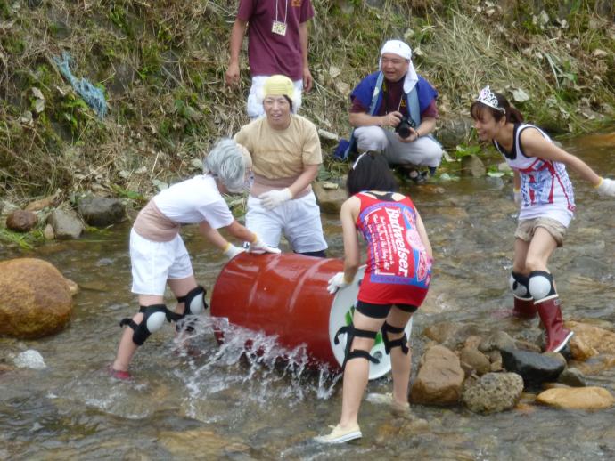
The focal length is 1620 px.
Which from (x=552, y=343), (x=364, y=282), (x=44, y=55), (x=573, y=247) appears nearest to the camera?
(x=364, y=282)

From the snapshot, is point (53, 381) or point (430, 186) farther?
point (430, 186)

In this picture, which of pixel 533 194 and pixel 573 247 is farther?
pixel 573 247

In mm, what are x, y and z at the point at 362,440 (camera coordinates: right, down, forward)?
(255, 975, 7509)

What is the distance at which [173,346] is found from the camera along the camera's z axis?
953 centimetres

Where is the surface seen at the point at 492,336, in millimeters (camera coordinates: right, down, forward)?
(1031, 594, 9014)

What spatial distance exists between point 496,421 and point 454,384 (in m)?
0.38

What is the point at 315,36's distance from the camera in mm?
18773

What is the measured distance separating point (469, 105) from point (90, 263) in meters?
8.24

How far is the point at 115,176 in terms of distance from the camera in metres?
14.8

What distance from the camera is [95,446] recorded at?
7.42 m

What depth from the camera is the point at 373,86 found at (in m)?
14.9

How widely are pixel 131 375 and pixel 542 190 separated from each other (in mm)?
2687

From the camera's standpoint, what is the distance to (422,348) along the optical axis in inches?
371

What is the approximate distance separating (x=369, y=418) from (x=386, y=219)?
1.03 m

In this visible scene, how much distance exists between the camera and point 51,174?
14.1m

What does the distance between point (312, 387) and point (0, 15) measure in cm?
736

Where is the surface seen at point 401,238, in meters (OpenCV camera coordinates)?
(0.44, 0.04, 7.58)

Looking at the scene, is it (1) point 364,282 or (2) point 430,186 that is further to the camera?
(2) point 430,186

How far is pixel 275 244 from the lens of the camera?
1054 cm

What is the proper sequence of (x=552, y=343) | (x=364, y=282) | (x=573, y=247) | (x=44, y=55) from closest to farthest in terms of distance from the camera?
(x=364, y=282) → (x=552, y=343) → (x=573, y=247) → (x=44, y=55)

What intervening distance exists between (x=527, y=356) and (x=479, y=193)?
23.7 feet

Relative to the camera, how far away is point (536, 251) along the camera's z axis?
935 cm
